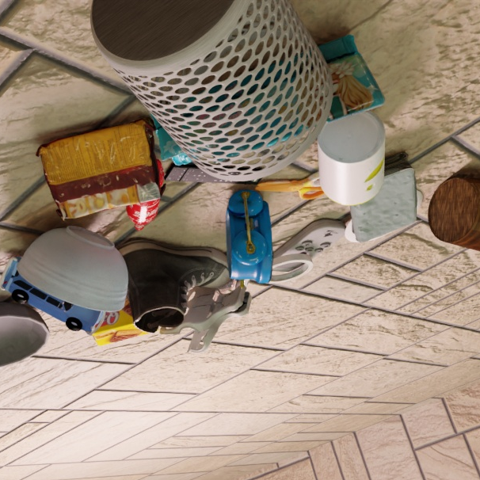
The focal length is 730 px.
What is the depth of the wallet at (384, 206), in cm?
105.4
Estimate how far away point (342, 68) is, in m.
0.722
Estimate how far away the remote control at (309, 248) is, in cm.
120.4
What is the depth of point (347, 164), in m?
0.869
